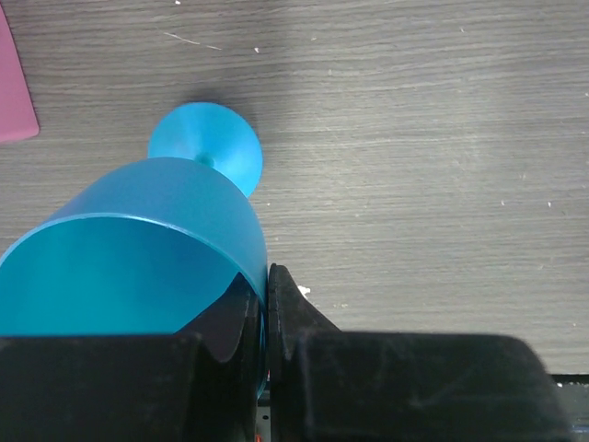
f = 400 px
### Depth of the point at (x=480, y=163) from the viewer, in mm? Tell me briefly.
Maybe 291 mm.

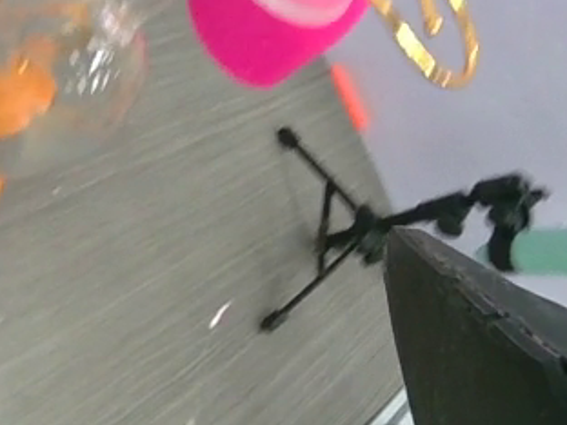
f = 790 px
### Depth of the point at (x=257, y=351) from the viewer, in mm? Tell me briefly.
Maybe 644 mm.

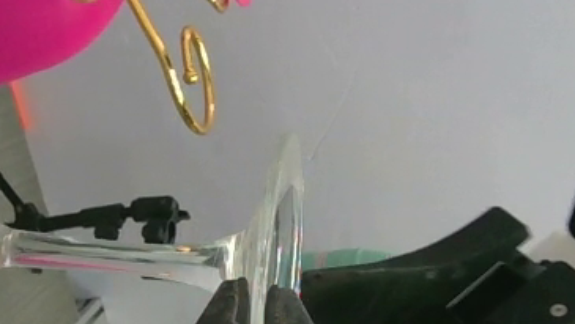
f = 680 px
### Depth of the point at (x=378, y=318) from the viewer, in mm? Tell me briefly.
Maybe 289 mm.

